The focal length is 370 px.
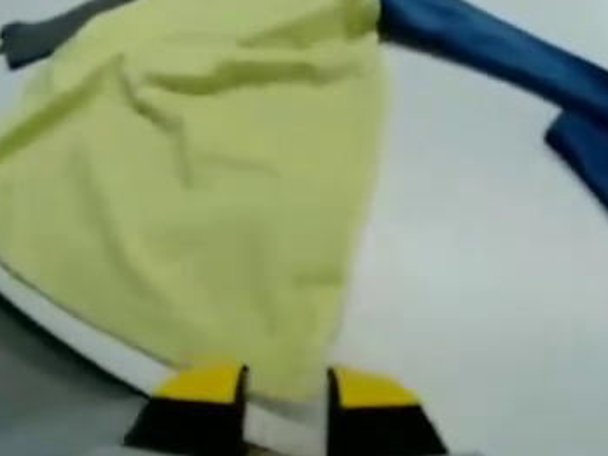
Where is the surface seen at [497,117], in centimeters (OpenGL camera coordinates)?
(11.8, 6.4, -19.3)

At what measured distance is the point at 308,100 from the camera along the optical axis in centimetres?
21.1

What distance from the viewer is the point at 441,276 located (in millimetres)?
155

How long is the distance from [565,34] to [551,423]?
304 millimetres

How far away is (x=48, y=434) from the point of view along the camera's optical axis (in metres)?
0.13

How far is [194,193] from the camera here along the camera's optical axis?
0.19 m

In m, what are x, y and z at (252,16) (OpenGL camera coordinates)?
(-0.041, 0.174, -0.265)

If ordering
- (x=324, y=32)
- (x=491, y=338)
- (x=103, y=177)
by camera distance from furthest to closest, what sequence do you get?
(x=324, y=32) > (x=103, y=177) > (x=491, y=338)

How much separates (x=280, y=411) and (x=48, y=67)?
373 mm

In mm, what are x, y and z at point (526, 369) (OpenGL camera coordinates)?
(95, -62, -129)

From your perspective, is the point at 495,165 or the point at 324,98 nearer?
the point at 495,165

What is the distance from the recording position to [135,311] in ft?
0.52

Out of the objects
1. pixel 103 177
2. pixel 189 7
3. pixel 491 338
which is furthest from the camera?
pixel 189 7

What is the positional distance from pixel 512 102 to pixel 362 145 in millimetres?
109

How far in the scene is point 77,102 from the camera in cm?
24.7

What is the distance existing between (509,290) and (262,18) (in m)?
0.26

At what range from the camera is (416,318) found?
0.15 meters

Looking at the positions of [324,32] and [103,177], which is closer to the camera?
[103,177]

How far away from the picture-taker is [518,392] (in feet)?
0.41

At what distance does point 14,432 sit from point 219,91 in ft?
0.81

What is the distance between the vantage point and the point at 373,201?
175 millimetres

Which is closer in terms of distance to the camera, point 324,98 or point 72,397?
point 72,397

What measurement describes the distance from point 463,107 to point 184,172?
6.67 inches
